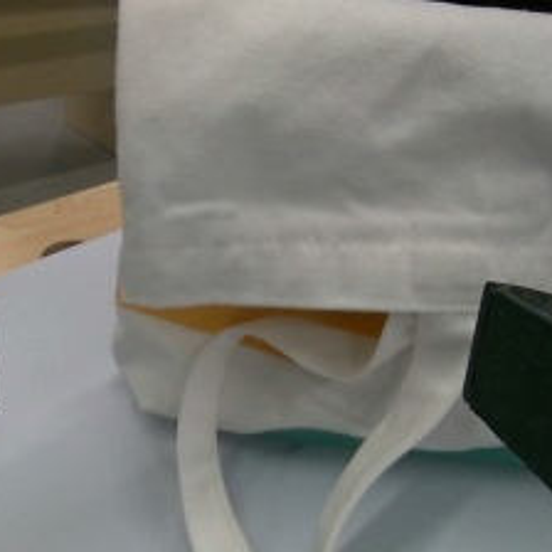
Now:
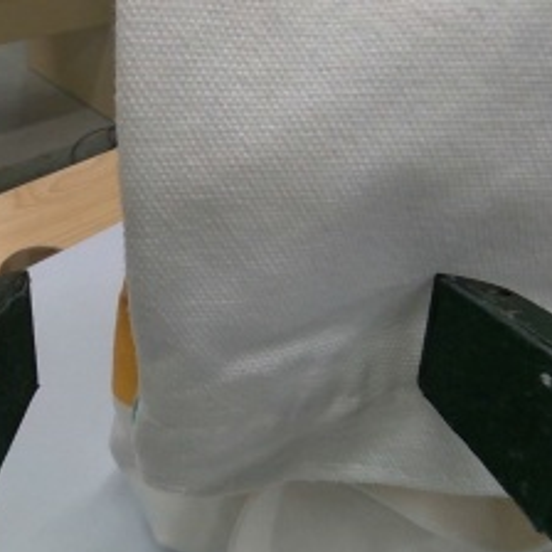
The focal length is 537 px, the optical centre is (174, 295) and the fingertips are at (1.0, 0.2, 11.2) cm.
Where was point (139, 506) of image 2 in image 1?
[130, 392]
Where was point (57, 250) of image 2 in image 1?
[77, 242]
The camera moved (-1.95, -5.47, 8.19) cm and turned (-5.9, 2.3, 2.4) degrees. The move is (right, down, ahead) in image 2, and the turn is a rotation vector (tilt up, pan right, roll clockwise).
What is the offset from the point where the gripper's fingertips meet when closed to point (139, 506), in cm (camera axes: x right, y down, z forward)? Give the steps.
Same point in image 1: (130, 392)
Lens distortion: small
Without the rotation = (130, 392) rotated by (5.9, -2.3, -2.4) degrees = (112, 338)
Shift in y = 338 - 506 = -168 px
Pixels from centre = 338 - 295 = 43 px
Depth = (focal length * move down - pixels from centre * move ahead) / shift = (537 * (-5.47) - 43 * 8.19) / (-168) = (-2937.39 - 352.17) / (-168) = -3289.56 / (-168) = 19.6 cm
Right of the camera = (x - centre x) * depth / focal length = (139 - 174) * 19.6 / 537 = -1.3 cm
Down from the camera = (y - centre y) * depth / focal length = (506 - 295) * 19.6 / 537 = 7.7 cm
From the fingertips = (right, down, depth) - fingertips = (-1.3, 7.7, 19.6) - (1.0, 0.2, 11.2) = (-2.3, 7.5, 8.4) cm
Is that point where the fingertips would close? no
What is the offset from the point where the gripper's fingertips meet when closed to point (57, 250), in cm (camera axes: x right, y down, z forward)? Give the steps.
Same point in image 1: (77, 242)
Lens distortion: small
Without the rotation = (77, 242) rotated by (5.9, -2.3, -2.4) degrees = (50, 189)
Shift in y = 189 - 250 = -61 px
Pixels from centre = 189 - 295 = -106 px
Depth = (focal length * move down - pixels from centre * move ahead) / shift = (537 * (-5.47) - (-106) * 8.19) / (-61) = (-2937.39 - (-868.14)) / (-61) = -2069.25 / (-61) = 33.9 cm
Right of the camera = (x - centre x) * depth / focal length = (57 - 174) * 33.9 / 537 = -7.4 cm
Down from the camera = (y - centre y) * depth / focal length = (250 - 295) * 33.9 / 537 = -2.8 cm
From the fingertips = (right, down, depth) - fingertips = (-7.4, -2.8, 33.9) - (1.0, 0.2, 11.2) = (-8.4, -3.0, 22.7) cm
Is that point where the fingertips would close? no
